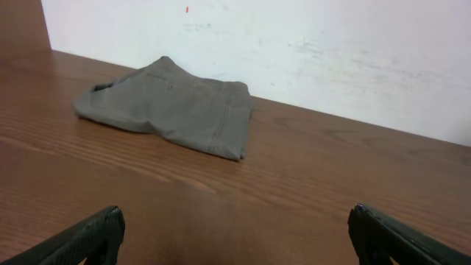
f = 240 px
Estimate how much forward motion is left before the fingertips draw even with the grey garment at (164, 102).
a: 13 inches b: 23 inches c: 77 inches d: 42 inches
Answer: a
Does reaching the grey garment at (164, 102) mean moving the hand left or right?
a: right b: left
Answer: b
